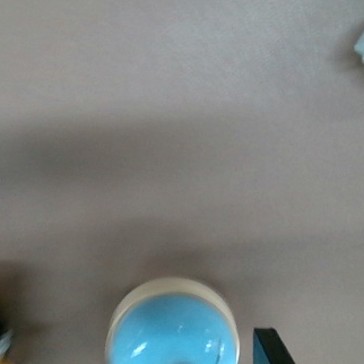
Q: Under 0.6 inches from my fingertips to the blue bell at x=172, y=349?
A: no
